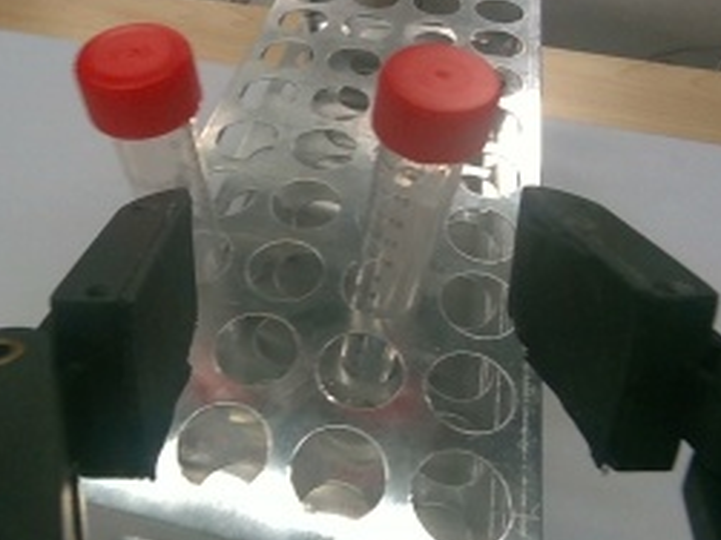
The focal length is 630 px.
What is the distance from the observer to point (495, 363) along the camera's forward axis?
5.54 inches

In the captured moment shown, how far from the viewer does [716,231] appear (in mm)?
277

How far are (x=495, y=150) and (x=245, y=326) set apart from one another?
0.093m

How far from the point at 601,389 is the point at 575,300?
0.039 feet

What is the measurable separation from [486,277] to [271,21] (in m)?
0.135

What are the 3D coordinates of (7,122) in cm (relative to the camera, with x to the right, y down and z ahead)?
(-17.6, -7.4, 29.3)

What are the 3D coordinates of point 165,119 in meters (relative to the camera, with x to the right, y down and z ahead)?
(-0.034, -0.026, 0.106)

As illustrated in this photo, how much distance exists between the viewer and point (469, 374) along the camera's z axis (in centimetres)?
13.8

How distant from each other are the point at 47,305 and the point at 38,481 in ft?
0.649

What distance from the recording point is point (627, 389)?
0.080 metres

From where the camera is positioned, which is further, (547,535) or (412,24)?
(412,24)

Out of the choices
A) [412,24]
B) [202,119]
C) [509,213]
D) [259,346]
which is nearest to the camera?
[259,346]

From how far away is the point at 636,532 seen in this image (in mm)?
196

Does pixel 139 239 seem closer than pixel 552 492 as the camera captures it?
Yes

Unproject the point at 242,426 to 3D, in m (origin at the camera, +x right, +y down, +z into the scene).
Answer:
(-0.025, 0.032, 0.130)

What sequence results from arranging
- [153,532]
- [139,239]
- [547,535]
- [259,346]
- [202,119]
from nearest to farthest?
[139,239] → [153,532] → [259,346] → [547,535] → [202,119]

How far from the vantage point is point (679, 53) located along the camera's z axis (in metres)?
1.657

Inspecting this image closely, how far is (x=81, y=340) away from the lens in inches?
2.82

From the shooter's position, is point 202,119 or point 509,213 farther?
point 202,119

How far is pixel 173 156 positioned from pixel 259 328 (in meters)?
0.050

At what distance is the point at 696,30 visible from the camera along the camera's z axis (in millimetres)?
1738

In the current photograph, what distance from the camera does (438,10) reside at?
240 mm

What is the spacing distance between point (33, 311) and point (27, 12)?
0.894 feet
